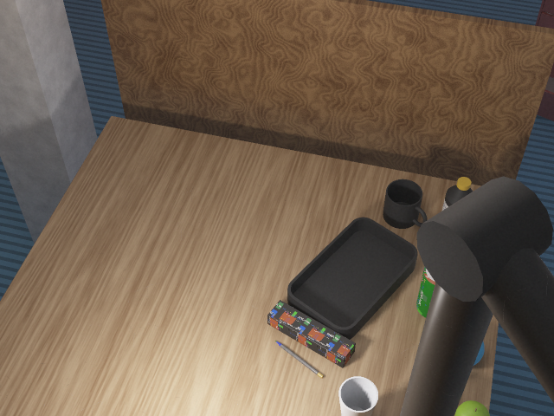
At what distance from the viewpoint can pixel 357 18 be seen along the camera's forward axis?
5.940ft

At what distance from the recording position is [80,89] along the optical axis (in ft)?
8.264

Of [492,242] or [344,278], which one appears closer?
[492,242]

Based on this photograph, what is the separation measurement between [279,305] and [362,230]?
306mm

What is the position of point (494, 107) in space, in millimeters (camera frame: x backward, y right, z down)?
(-1894, 521, -239)

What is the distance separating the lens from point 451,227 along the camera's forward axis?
860mm

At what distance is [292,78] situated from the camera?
1.997 metres

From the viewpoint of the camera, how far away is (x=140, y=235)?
6.158 ft

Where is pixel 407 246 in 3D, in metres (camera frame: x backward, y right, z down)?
(-1.804, 0.297, 0.088)

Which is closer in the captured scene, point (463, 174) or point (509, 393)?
point (463, 174)

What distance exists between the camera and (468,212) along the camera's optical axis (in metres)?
0.874

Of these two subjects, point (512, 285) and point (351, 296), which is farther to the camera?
point (351, 296)

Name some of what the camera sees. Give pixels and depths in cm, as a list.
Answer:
- tray (352, 276): 179.0 cm
- box (311, 334): 165.4 cm

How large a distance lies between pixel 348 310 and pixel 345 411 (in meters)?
0.288

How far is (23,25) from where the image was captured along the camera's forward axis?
211.4cm

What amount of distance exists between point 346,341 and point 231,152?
0.645 m

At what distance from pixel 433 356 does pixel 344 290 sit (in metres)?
0.700

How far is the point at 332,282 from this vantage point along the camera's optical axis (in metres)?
1.779
